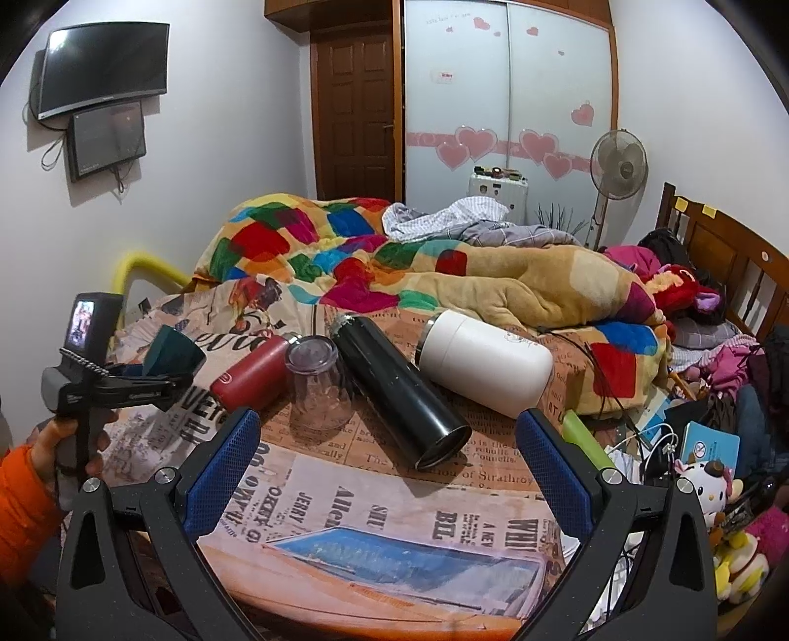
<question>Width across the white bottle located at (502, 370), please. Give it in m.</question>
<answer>Approx. 0.078 meters</answer>
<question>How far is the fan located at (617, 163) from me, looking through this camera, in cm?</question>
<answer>Approx. 109.3 centimeters</answer>
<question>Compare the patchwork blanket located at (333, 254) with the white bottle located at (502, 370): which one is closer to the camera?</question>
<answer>The white bottle</answer>
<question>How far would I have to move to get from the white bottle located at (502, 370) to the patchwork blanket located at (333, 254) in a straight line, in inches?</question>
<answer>Approx. 27.7 inches</answer>
